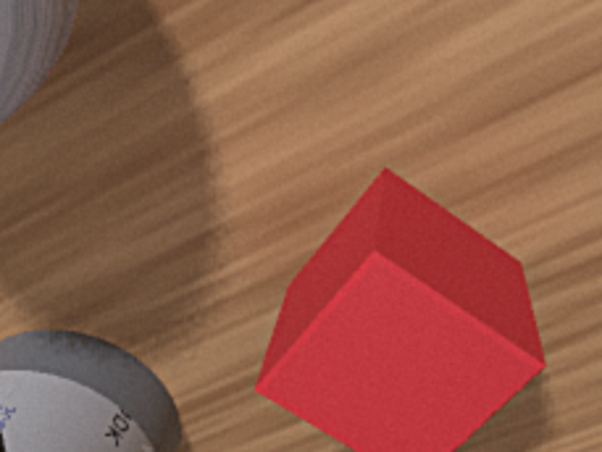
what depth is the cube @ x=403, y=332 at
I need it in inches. 4.6 in
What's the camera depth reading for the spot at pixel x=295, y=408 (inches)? 5.0 in
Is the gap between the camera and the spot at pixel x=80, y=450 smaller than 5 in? no
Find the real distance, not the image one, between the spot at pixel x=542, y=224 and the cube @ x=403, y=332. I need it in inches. 1.8 in
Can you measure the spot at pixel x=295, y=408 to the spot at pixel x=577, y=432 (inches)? 3.1 in
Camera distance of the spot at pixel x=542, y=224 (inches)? 5.6 in
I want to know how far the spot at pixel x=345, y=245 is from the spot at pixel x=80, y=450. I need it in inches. 2.7 in
